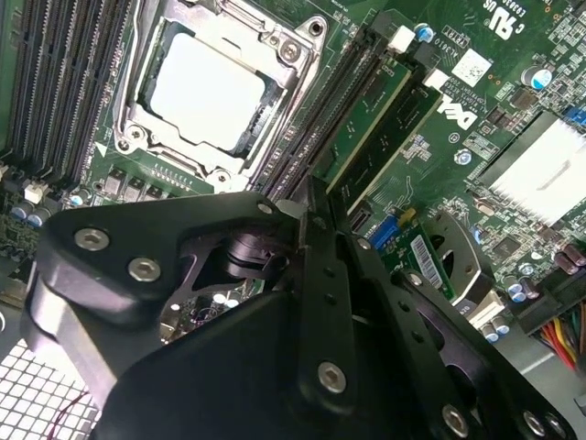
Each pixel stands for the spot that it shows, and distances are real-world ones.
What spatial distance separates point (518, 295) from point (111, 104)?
0.249m

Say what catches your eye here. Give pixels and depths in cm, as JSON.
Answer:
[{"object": "CPU socket", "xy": [206, 91], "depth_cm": 16.0}, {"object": "like green stick", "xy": [366, 114], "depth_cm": 15.7}]

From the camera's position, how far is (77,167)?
187mm

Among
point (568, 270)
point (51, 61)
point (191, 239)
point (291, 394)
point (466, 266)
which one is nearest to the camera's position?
point (291, 394)

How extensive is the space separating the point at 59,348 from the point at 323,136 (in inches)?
5.37

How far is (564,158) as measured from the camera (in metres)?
0.167

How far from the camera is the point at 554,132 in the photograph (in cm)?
16.2

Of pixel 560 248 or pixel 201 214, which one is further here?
pixel 560 248

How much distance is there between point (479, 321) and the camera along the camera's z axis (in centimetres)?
21.9

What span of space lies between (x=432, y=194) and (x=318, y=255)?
116mm

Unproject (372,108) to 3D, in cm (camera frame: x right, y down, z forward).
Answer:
(3.4, -4.7, 15.5)

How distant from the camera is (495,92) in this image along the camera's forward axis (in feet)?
0.531

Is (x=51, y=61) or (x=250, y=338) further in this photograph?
(x=51, y=61)

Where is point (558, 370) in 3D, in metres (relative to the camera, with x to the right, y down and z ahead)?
(0.153, 0.088, 0.206)

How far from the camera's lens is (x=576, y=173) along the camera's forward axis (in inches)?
6.70

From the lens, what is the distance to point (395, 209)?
0.649ft

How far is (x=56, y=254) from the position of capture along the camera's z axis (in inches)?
2.58

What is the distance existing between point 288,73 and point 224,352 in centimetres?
12.6
